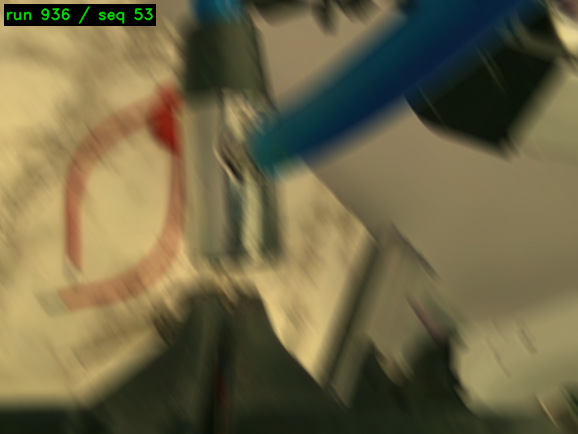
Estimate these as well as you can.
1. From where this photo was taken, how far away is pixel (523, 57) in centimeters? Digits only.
27.8
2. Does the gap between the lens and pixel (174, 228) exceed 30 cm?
yes
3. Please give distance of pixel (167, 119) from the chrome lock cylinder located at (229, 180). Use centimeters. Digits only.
48.7
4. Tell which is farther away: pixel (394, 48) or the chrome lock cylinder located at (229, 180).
chrome lock cylinder located at (229, 180)
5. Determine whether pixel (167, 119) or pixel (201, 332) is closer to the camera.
pixel (201, 332)
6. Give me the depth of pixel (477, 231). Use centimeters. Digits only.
77.5
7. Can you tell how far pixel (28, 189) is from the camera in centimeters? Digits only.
46.8
